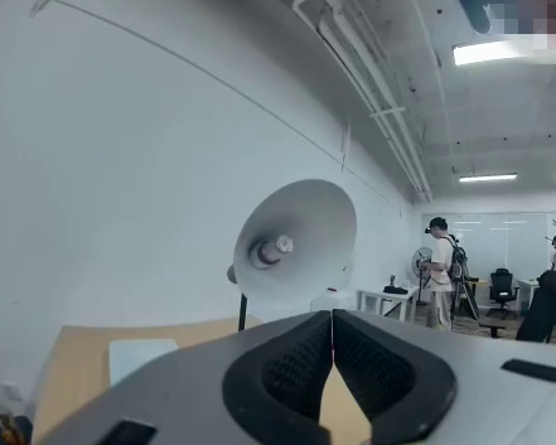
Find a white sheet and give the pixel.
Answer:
(141, 358)

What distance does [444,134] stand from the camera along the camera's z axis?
2666 mm

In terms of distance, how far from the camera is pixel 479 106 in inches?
65.60

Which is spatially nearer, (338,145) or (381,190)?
(338,145)

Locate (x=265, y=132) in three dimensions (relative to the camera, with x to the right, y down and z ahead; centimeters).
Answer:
(-10.6, -61.4, 125.8)

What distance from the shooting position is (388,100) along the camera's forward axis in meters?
1.446

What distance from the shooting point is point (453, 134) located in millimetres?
2589

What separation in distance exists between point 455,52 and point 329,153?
148.0cm

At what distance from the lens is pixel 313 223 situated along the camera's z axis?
9.39 inches

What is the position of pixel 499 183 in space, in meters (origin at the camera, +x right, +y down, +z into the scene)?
(5.234, -0.912, 2.556)

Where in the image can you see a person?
(440, 280)

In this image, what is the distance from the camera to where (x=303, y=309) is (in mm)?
1572

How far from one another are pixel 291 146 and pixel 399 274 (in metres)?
3.386

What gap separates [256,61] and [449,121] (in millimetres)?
3612

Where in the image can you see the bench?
(78, 361)

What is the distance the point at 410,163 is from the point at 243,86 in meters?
2.729

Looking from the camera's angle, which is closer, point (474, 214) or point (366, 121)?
point (366, 121)

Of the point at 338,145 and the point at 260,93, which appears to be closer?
the point at 260,93

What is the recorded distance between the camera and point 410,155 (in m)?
2.384

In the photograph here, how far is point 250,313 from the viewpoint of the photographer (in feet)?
3.967
